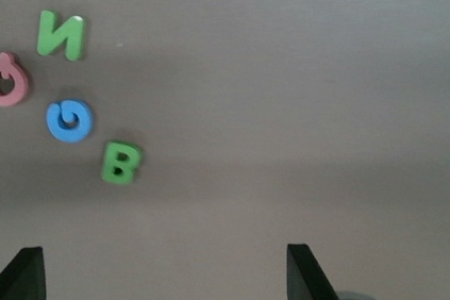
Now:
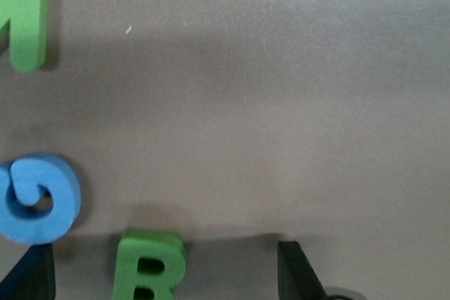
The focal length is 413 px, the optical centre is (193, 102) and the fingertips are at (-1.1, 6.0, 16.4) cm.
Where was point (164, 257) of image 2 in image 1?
[129, 153]
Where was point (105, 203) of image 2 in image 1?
[103, 126]
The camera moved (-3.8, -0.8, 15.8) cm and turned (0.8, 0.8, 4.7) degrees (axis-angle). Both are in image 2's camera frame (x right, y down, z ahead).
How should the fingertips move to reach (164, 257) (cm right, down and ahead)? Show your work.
Same point in image 1: (129, 153)
Lens distortion: small
Corrected for the turn = (129, 153) rotated by (-0.8, -0.8, -4.7) degrees = (128, 164)
Disparity in y = 164 − 257 = -93 px
Pixels from centre = 164 − 102 = 62 px
Depth = (focal length × move down − pixels from centre × move ahead) / disparity = (413 × (-0.8) − 62 × 15.8) / (-93) = (-330.4 − 979.6) / (-93) = -1310 / (-93) = 14.1 cm
Right of the camera = (x − centre x) × depth / focal length = (164 − 193) × 14.1 / 413 = -1.0 cm
Down from the camera = (y − centre y) × depth / focal length = (257 − 102) × 14.1 / 413 = 5.3 cm
Offset = (right, down, depth) − fingertips = (-1.0, 5.3, 14.1) − (-1.1, 6.0, 16.4) = (0.1, -0.7, -2.3) cm
Between the fingers? yes
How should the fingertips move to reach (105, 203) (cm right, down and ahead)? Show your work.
Same point in image 1: (103, 126)
Lens distortion: small
Corrected for the turn = (103, 126) rotated by (-0.8, -0.8, -4.7) degrees = (99, 139)
Disparity in y = 139 − 203 = -64 px
Pixels from centre = 139 − 102 = 37 px
Depth = (focal length × move down − pixels from centre × move ahead) / disparity = (413 × (-0.8) − 37 × 15.8) / (-64) = (-330.4 − 584.6) / (-64) = -915 / (-64) = 14.3 cm
Right of the camera = (x − centre x) × depth / focal length = (105 − 193) × 14.3 / 413 = -3.0 cm
Down from the camera = (y − centre y) × depth / focal length = (203 − 102) × 14.3 / 413 = 3.5 cm
Offset = (right, down, depth) − fingertips = (-3.0, 3.5, 14.3) − (-1.1, 6.0, 16.4) = (-1.9, -2.5, -2.1) cm
Between the fingers? no
